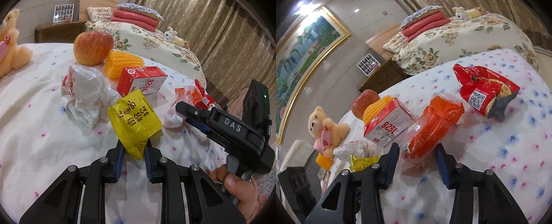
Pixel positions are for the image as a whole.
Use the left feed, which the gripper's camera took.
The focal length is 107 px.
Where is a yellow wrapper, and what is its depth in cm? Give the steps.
Location: (134, 120)
Edges: (117, 136), (156, 113)
Size in pixels = sqrt((156 - 117)^2 + (136 - 113)^2) = 45 px
Physical size: about 4.5 cm
Distance = focal length * physical size / size in pixels = 107 * 4.5 / 45 = 10.7 cm
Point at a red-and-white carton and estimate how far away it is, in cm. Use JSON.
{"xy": [141, 80], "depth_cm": 15.6}
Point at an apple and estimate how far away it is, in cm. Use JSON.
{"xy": [93, 48], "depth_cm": 16.4}
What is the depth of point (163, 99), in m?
0.209
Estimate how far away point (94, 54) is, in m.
0.175
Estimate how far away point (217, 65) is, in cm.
130.3
